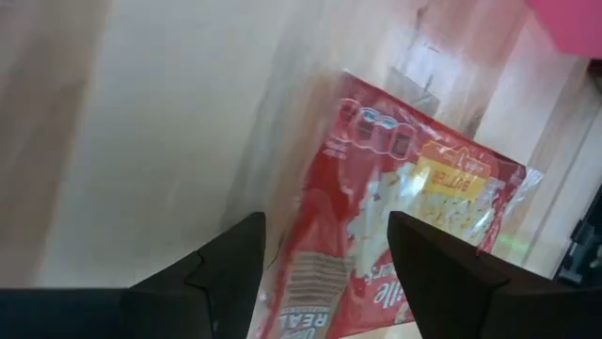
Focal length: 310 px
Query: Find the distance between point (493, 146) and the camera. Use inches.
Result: 7.3 inches
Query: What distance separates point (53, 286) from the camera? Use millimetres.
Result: 77 millimetres
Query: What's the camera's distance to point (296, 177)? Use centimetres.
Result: 10.0 centimetres
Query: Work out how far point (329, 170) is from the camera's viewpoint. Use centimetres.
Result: 9.8 centimetres
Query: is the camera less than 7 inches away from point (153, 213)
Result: yes
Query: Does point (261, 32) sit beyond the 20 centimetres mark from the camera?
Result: no
